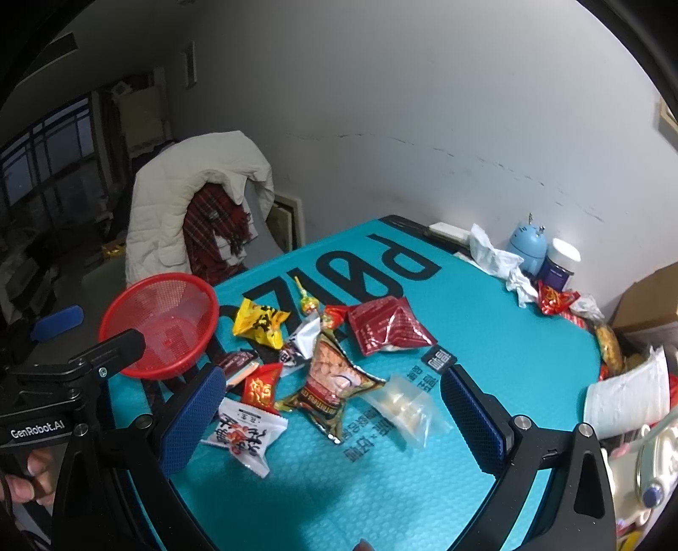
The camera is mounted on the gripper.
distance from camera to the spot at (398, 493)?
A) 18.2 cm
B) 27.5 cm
A)
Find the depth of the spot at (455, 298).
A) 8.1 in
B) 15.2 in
B)
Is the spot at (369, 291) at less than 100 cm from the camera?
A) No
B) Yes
B)
